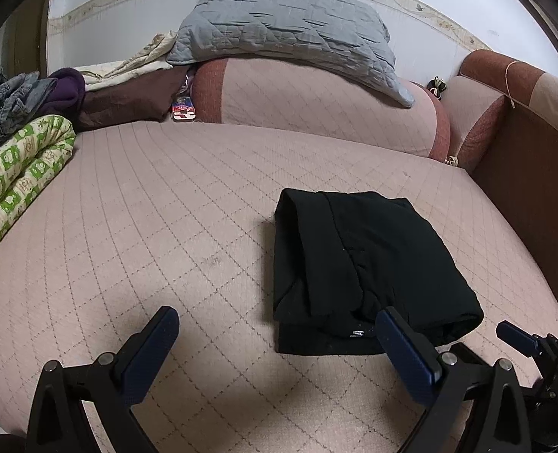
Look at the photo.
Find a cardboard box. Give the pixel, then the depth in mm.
Not in frame
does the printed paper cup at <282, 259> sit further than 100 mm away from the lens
Not in this picture
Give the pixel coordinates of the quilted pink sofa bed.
<135, 228>
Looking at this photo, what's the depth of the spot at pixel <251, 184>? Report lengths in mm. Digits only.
330
